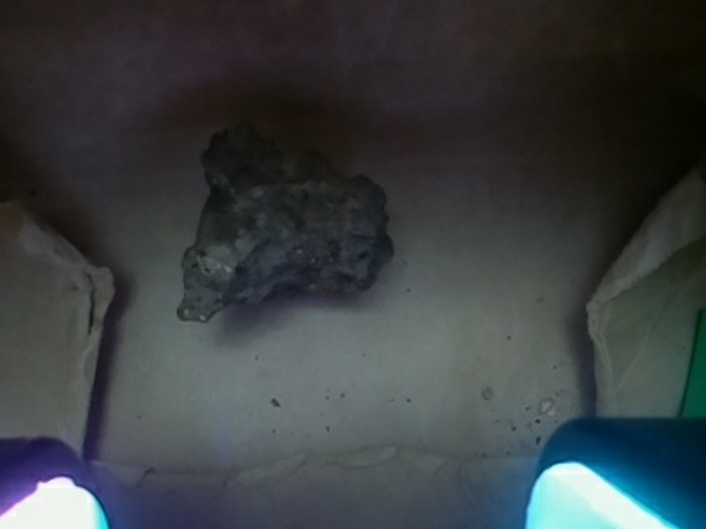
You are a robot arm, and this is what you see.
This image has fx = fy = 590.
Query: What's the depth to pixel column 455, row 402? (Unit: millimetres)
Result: Close to 121 mm.
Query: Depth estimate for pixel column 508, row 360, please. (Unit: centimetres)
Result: I'd say 12.2 cm.
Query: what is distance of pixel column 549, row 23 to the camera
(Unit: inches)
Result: Roughly 4.0 in.
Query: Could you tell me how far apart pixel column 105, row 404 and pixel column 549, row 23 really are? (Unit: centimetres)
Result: I get 10.9 cm.
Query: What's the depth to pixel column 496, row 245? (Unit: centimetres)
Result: Approximately 12.3 cm.
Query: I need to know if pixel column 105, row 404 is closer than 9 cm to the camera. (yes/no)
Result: No.
